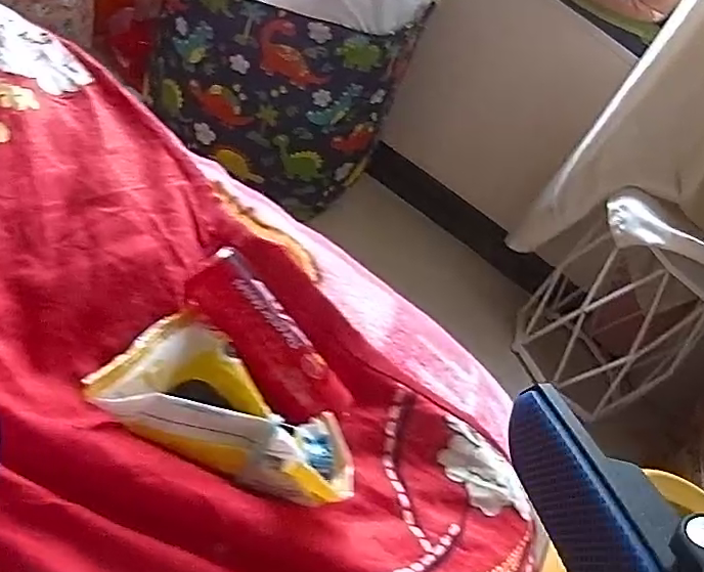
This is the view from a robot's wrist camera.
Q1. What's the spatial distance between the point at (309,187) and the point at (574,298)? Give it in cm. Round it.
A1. 65 centimetres

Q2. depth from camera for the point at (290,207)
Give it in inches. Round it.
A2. 50 inches

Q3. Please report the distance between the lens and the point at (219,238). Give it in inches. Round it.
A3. 12 inches

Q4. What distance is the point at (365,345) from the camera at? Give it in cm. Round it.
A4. 32 centimetres

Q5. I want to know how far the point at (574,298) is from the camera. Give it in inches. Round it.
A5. 54 inches

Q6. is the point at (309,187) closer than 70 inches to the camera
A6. Yes

